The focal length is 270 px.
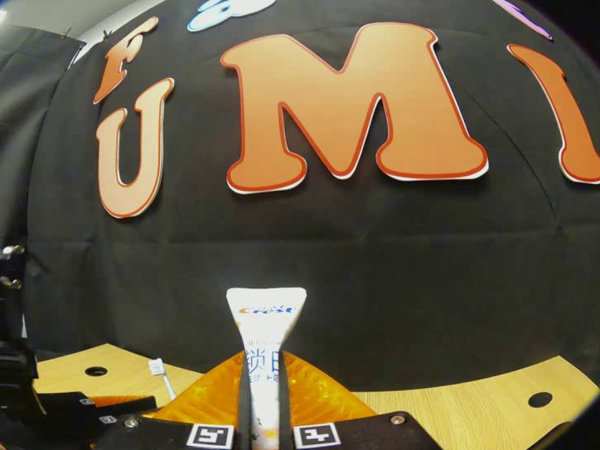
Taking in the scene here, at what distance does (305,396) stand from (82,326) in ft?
2.404

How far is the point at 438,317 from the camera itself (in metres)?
0.296

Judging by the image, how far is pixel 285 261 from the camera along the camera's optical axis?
0.354 metres

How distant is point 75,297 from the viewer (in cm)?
48.8

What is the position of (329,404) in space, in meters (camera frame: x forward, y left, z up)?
(0.083, -0.015, -0.080)

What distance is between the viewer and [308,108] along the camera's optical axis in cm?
32.9

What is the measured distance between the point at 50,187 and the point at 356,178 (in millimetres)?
782

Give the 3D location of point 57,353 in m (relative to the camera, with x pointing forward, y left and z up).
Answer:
(0.431, 0.683, -0.419)

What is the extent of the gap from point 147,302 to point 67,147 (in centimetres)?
57.8

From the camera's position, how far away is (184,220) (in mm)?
402

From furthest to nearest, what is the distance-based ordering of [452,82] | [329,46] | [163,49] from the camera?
[163,49], [329,46], [452,82]

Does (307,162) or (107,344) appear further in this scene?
(107,344)

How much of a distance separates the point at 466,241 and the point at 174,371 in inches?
22.18

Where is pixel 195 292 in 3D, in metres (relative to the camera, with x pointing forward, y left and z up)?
(0.402, 0.170, -0.128)

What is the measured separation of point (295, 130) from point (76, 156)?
639mm

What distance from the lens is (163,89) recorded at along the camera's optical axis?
16.30 inches

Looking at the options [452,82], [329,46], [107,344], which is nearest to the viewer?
[452,82]

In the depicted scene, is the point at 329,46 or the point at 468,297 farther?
the point at 329,46

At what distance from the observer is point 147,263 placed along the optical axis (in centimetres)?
43.6

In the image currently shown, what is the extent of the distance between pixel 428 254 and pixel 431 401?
26.6 centimetres

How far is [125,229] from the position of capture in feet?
1.496

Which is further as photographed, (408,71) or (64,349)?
(64,349)

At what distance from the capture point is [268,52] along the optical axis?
0.343 m
